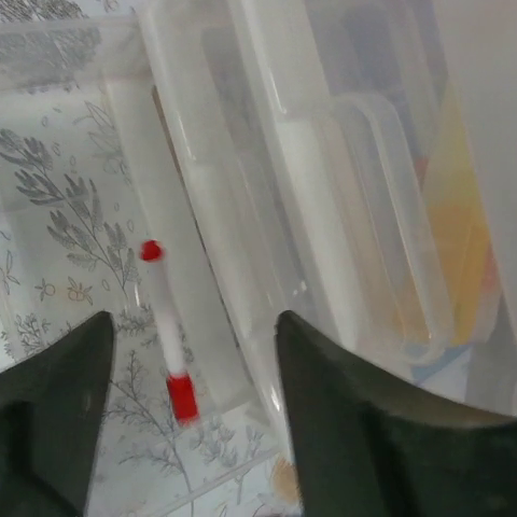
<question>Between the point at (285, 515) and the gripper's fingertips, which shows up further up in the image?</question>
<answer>the gripper's fingertips</answer>
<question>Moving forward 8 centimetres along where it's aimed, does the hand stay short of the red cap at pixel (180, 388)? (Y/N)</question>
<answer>N</answer>
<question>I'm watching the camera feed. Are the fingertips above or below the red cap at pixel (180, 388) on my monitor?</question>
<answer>above</answer>
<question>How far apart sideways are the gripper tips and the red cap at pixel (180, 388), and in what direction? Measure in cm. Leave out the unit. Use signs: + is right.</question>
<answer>-0.9</answer>
